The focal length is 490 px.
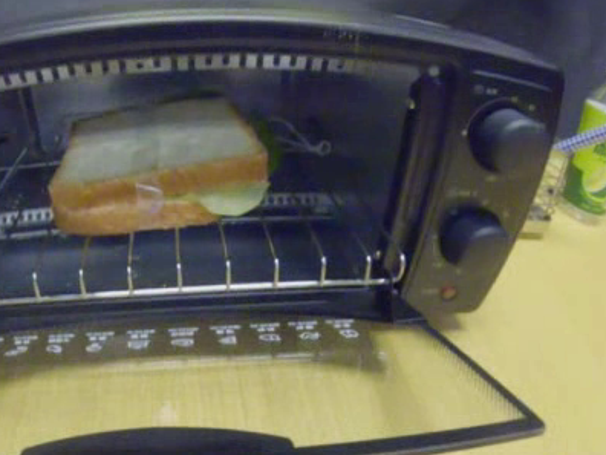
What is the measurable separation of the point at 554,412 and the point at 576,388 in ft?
0.104

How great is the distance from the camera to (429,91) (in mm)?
203

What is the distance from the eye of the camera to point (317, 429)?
0.695 feet

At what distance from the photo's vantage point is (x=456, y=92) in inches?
8.01

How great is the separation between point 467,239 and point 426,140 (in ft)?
0.201

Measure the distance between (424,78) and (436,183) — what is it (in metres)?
0.058

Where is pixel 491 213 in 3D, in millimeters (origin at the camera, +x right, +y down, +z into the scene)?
(99, -14, 245)

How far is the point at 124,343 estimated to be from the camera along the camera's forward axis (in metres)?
0.237

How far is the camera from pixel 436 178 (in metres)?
0.228

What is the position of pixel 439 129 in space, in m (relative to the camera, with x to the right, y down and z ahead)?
(0.063, -0.053, 0.215)

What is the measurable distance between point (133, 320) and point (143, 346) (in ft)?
0.054

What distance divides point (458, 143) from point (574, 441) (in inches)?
7.53

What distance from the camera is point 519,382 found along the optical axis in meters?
0.263

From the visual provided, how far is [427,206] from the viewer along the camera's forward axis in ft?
0.774

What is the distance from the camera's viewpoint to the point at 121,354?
0.235m

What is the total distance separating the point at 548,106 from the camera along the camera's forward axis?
0.210 meters

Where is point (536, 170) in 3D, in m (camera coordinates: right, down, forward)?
(0.120, -0.040, 0.230)
